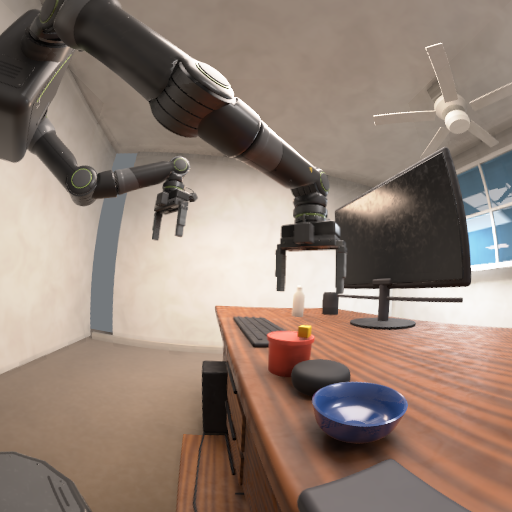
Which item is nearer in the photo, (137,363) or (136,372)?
(136,372)

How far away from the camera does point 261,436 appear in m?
0.199

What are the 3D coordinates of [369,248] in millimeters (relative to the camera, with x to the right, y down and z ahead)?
(603, -40, 1095)

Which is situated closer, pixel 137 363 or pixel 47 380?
pixel 47 380

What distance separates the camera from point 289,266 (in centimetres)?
313.9

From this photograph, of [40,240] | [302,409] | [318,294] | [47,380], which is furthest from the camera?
[318,294]

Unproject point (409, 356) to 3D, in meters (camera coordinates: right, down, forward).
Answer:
(0.384, 0.251, 0.434)

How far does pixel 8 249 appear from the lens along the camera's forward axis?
1002 millimetres

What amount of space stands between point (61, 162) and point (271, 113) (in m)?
2.315

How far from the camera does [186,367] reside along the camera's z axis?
208.4 cm

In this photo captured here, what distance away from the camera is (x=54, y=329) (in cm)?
163.7

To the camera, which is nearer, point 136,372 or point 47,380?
point 47,380

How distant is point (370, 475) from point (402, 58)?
2390 mm

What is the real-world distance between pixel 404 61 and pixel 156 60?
7.240 feet

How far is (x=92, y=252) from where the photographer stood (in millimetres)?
2571

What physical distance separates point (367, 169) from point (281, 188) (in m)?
1.444

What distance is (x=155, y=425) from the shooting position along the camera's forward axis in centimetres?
99.7

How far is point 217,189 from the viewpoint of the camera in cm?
305.7

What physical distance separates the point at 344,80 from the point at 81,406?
3335mm

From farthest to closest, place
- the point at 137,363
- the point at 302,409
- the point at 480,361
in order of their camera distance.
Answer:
the point at 137,363 > the point at 480,361 > the point at 302,409

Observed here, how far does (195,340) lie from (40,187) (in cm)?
253.8

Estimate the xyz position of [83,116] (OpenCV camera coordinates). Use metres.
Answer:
(-1.972, -1.595, 1.689)

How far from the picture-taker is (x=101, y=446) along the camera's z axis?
65.4 cm
